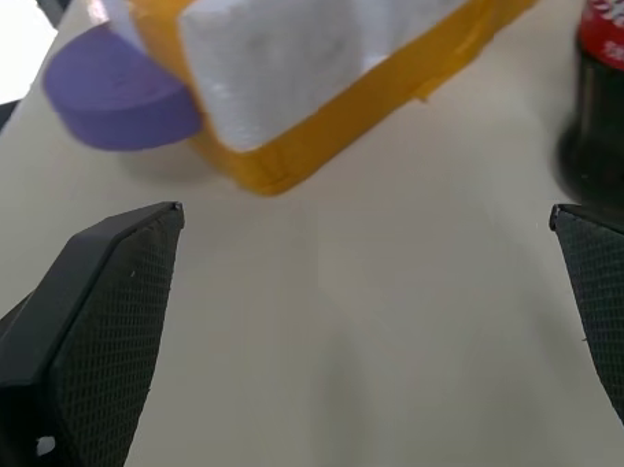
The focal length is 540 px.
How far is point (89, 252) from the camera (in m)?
0.073
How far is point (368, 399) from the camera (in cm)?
18.5
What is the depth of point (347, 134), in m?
0.276
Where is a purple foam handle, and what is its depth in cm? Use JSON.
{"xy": [115, 99], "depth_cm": 24.6}
